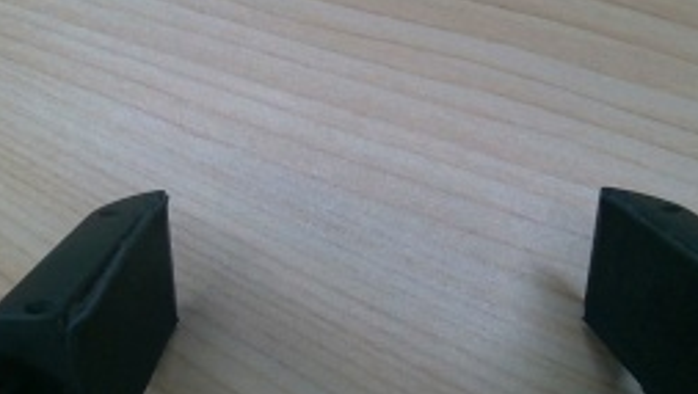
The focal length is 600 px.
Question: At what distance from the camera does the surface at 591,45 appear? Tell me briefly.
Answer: The camera is separated from the surface at 591,45 by 6.4 in.

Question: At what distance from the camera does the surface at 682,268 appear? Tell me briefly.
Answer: The camera is separated from the surface at 682,268 by 3.2 in.

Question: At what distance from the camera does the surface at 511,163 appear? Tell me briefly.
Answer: The camera is separated from the surface at 511,163 by 5.9 in.

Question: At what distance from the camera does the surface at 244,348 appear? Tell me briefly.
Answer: The camera is separated from the surface at 244,348 by 5.2 in.

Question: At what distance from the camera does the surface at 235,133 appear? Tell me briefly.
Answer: The camera is separated from the surface at 235,133 by 6.0 in.

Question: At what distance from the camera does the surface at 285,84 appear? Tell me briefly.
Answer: The camera is separated from the surface at 285,84 by 6.2 in.

